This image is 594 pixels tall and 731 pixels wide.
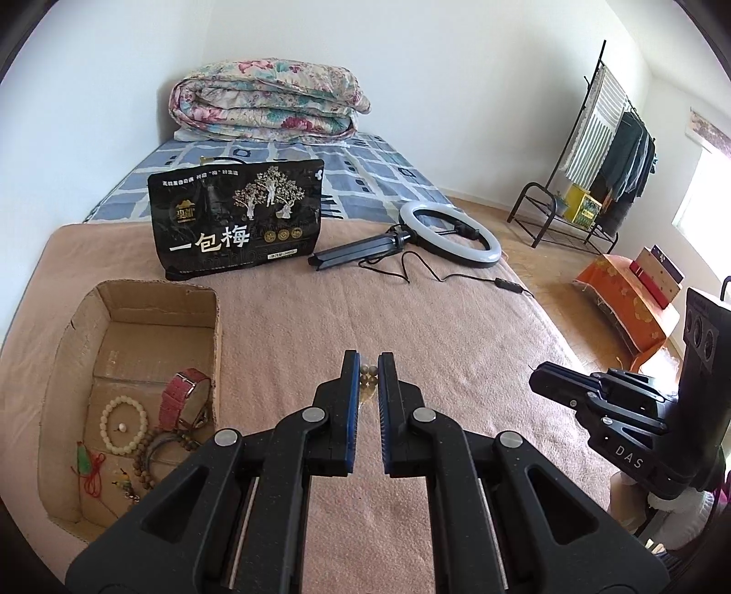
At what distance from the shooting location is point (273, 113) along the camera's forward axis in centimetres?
83.0

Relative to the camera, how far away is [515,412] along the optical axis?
0.304 meters

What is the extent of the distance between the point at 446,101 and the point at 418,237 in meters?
1.375

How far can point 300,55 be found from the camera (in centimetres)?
101.7

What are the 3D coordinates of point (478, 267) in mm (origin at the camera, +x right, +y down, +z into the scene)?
(230, -43, 547)

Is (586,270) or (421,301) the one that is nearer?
(421,301)

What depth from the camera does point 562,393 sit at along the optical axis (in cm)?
14.3

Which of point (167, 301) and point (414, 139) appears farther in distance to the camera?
point (414, 139)

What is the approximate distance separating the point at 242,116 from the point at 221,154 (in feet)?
0.676

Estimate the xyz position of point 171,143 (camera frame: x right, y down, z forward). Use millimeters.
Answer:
(-712, -525, 741)

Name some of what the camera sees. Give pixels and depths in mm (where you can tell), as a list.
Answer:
- folded quilt (265,105): 797 mm
- clothes rack (608,151)
- bright window (699,201)
- bed (320,320): 346 mm

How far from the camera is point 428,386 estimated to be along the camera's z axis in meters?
0.309

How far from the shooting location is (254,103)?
2.543ft

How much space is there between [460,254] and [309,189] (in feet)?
1.021

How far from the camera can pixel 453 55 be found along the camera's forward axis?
1167mm

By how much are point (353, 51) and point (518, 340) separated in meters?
1.498

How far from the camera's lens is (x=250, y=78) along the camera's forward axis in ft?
2.239

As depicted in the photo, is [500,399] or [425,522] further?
[500,399]
